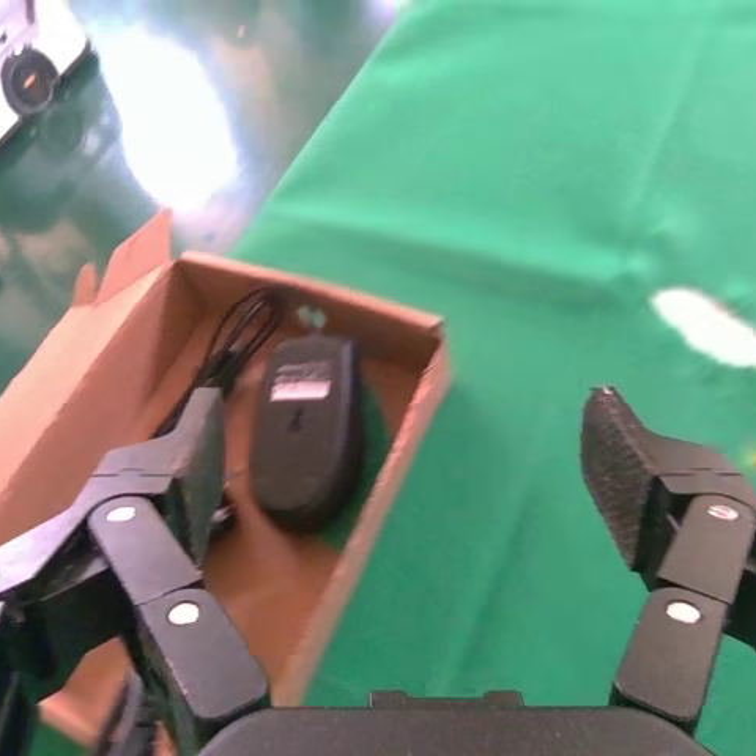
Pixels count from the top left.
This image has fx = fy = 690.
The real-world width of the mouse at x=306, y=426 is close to 5.6 cm.
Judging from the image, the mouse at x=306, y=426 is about 10.3 cm long.
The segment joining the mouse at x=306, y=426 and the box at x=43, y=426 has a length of 15.2 cm.
